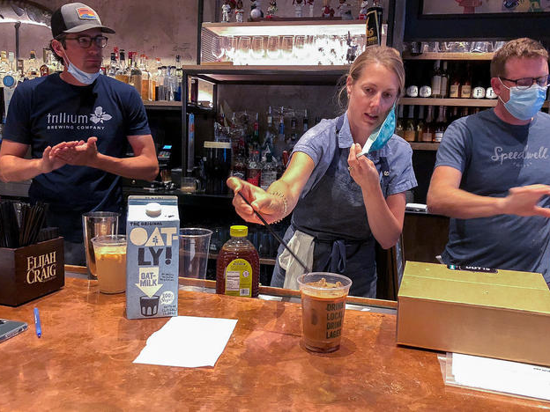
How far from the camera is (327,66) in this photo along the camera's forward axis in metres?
3.35

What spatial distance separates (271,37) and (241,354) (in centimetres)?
318

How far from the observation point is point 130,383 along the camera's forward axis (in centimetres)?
90

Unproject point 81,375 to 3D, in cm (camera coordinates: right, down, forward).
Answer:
(-38, 33, 92)

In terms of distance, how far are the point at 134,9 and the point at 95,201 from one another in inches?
114

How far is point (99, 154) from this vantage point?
208cm

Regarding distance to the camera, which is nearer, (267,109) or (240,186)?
(240,186)

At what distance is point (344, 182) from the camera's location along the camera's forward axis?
1739mm

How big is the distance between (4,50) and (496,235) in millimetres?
4978

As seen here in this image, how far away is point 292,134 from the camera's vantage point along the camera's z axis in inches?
161

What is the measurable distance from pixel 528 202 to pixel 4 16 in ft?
15.7

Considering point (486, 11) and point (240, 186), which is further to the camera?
point (486, 11)

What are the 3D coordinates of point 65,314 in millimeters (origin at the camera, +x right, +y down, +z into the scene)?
(-541, 282, 1222)

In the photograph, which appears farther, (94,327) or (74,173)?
(74,173)

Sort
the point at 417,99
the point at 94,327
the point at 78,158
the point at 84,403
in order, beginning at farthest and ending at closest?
the point at 417,99, the point at 78,158, the point at 94,327, the point at 84,403

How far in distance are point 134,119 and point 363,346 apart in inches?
68.1

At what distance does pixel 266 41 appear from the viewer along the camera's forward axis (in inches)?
147

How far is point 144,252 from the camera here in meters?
1.19

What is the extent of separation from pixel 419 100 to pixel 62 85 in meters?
2.52

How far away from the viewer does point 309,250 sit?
1.74 metres

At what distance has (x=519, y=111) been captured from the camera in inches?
71.9

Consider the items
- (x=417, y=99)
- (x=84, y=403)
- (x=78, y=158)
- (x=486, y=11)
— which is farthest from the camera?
(x=417, y=99)

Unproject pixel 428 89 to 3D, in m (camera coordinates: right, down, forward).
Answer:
(1.19, -0.90, 3.63)
